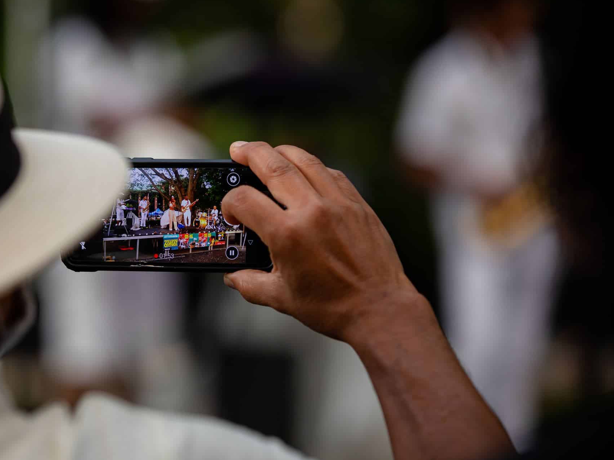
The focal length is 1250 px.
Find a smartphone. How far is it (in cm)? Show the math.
Pixel: (173, 222)
Opposite edges: (63, 255), (269, 195)
Apparent span = √((269 − 63)² + (255 − 195)²) = 215 px
Actual span ≈ 14.8 cm
Depth = focal length × actual span ÷ apparent span = 1250 × 14.8 ÷ 215 = 86.0 cm
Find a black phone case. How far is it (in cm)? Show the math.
Pixel: (168, 267)
Opposite edges: (87, 271), (240, 165)
Apparent span = √((240 − 87)² + (271 − 165)²) = 186 px
Actual span ≈ 12.9 cm
Depth = focal length × actual span ÷ apparent span = 1250 × 12.9 ÷ 186 = 86.7 cm
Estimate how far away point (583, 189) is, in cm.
73.8
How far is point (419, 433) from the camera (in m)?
0.766
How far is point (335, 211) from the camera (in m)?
0.791
